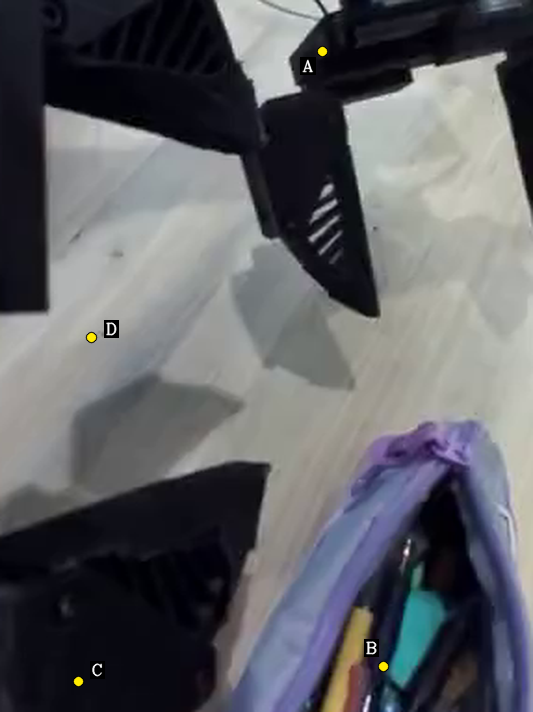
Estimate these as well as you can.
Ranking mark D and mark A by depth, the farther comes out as mark D.
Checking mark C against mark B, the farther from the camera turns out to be mark B.
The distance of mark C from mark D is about 276 mm.
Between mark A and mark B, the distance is 245 mm.
